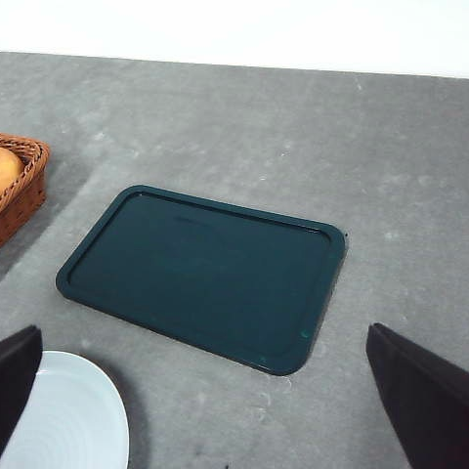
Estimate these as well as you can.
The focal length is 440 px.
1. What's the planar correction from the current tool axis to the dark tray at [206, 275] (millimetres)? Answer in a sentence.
You'd move 2 mm to the right and 123 mm down.
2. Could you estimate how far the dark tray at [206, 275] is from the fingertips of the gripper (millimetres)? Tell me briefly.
Roughly 309 mm.
